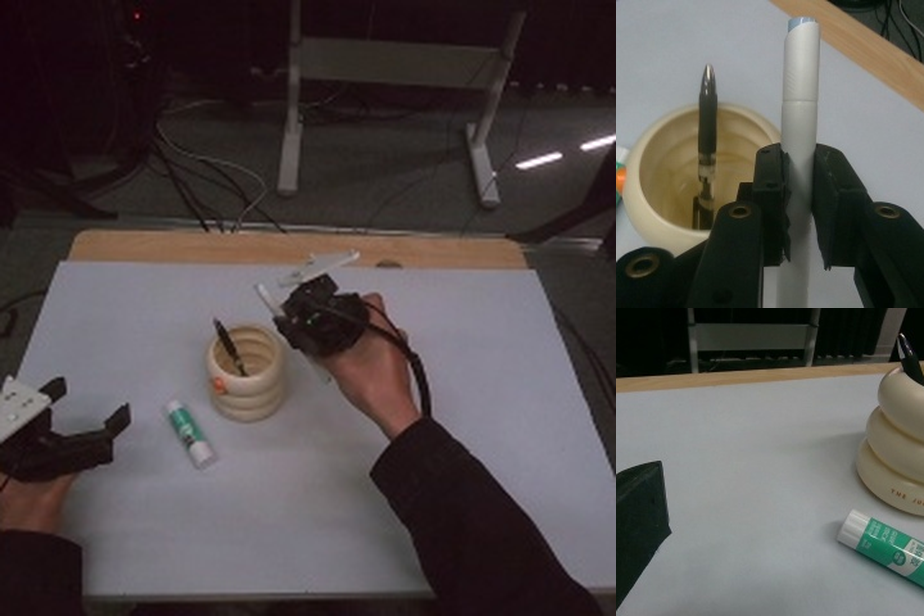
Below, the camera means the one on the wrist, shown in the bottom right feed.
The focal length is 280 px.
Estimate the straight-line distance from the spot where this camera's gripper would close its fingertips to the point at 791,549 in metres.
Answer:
0.095

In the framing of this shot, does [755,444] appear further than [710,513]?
Yes

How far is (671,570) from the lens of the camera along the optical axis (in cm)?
17.4

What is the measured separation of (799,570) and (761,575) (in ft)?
0.081

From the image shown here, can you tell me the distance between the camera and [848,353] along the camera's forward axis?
8.433 feet

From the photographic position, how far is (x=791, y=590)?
0.170 m

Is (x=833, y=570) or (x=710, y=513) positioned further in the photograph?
(x=710, y=513)

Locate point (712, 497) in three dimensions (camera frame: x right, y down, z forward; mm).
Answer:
(-46, 28, 225)

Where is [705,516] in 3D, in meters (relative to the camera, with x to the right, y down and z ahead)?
(-0.048, 0.041, 0.209)

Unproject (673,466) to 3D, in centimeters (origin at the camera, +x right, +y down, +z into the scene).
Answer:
(-8.6, 0.4, 24.9)

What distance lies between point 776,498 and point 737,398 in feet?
0.594

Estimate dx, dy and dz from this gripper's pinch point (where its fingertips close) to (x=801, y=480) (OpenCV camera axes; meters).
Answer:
(0.016, 0.009, 0.136)

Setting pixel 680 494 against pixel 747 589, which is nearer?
pixel 747 589

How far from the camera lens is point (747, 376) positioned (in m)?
0.472

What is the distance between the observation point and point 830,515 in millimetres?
221

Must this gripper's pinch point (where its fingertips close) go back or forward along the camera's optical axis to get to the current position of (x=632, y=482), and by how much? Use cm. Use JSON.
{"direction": "back", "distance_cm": 4.1}

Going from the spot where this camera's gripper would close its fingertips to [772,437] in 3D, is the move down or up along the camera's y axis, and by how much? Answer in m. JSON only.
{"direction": "up", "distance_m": 0.035}

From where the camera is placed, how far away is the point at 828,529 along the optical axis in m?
0.209

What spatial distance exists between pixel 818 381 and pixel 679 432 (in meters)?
0.241

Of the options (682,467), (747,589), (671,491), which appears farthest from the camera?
(682,467)

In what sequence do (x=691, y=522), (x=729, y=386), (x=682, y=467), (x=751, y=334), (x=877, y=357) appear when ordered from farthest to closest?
(x=877, y=357)
(x=751, y=334)
(x=729, y=386)
(x=682, y=467)
(x=691, y=522)

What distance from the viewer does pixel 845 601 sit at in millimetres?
167

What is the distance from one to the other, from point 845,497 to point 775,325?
1.675m

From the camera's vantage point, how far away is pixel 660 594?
162 millimetres

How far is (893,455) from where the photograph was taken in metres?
0.207

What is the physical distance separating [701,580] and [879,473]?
155 millimetres

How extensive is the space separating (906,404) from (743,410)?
0.199 meters
